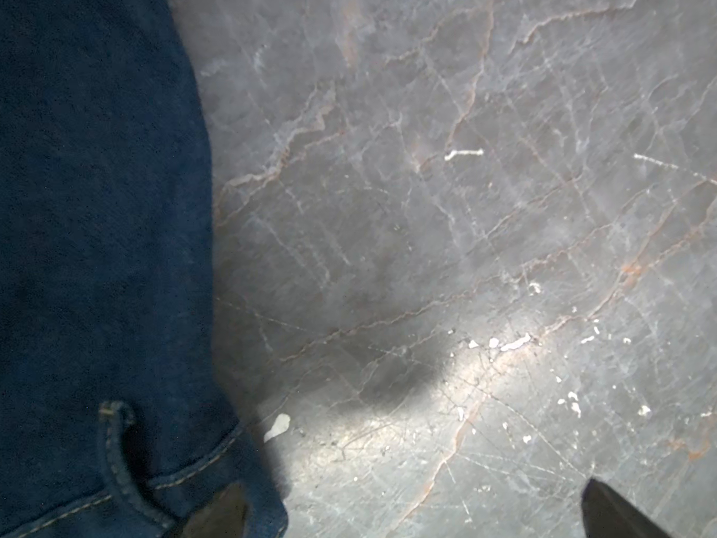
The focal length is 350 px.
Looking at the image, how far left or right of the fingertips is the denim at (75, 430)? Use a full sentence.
The left/right displacement of the denim at (75, 430) relative to the tool tip is 0.099 m left.
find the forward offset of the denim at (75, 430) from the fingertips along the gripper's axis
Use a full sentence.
Ignoring sideways offset, the denim at (75, 430) is ahead of the fingertips along the gripper's axis by 0.014 m.
